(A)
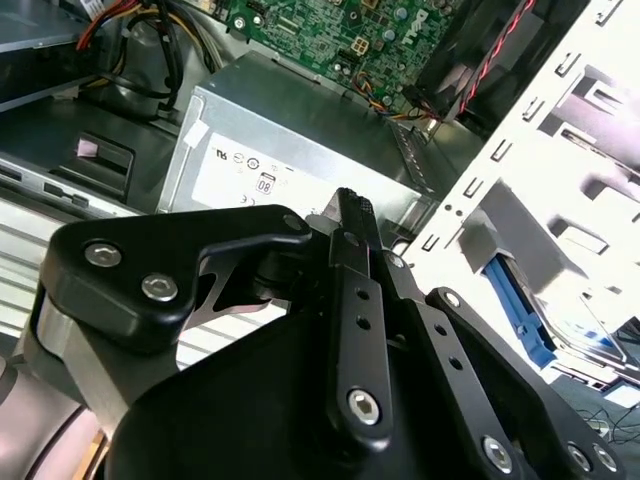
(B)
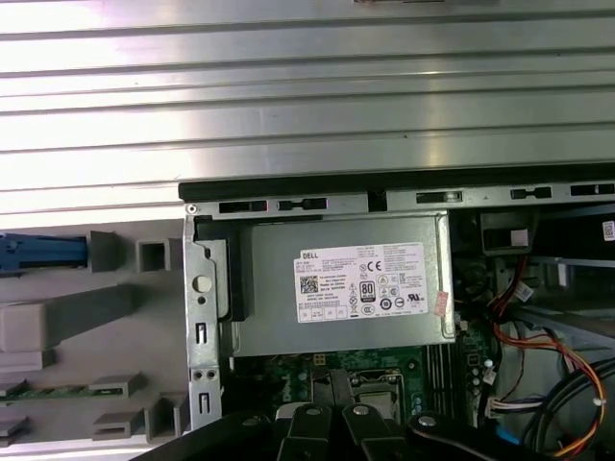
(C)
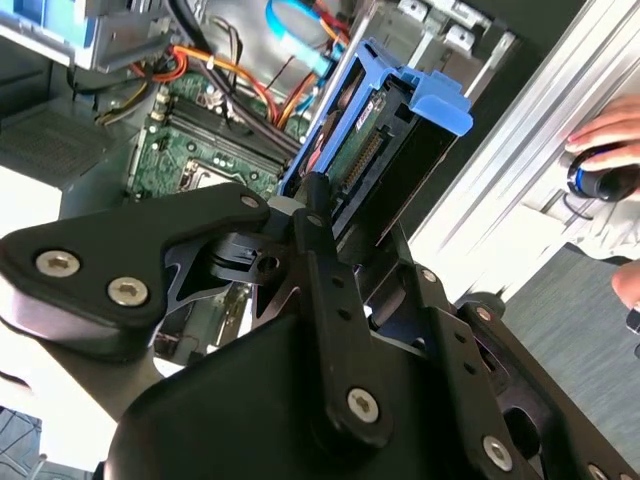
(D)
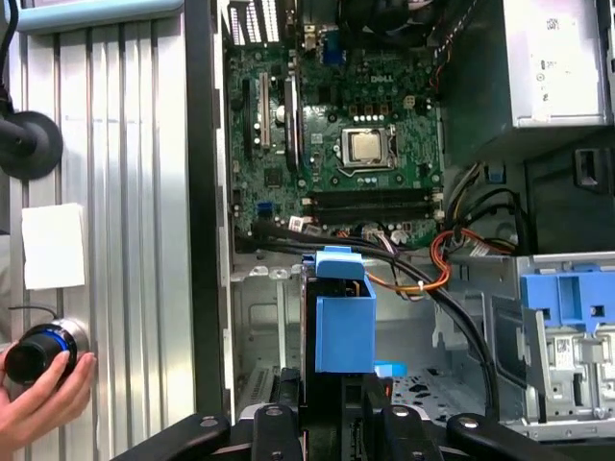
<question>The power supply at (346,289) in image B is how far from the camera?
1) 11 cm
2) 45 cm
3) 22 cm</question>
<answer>3)</answer>
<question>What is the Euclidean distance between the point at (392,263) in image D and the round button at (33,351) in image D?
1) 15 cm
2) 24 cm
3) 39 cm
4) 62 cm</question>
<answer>3)</answer>
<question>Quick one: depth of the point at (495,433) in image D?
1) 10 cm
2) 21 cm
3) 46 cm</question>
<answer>1)</answer>
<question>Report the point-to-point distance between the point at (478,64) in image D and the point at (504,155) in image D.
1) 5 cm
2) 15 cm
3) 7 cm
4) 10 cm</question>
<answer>4)</answer>
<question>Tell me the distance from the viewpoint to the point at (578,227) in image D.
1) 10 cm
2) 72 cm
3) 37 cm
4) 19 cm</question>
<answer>3)</answer>
